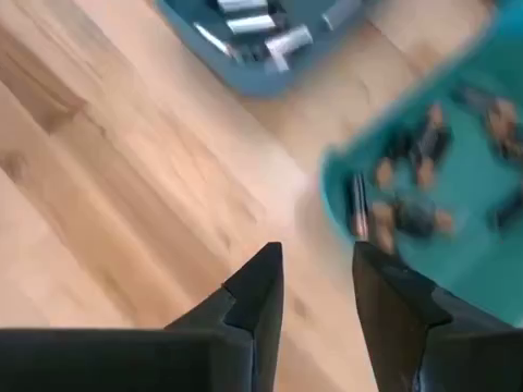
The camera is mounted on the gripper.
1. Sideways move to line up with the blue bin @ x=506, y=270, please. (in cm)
right by 14.5 centimetres
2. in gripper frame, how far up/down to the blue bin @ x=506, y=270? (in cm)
down by 7.6 centimetres
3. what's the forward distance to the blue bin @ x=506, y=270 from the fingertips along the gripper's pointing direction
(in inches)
about 4.6 inches
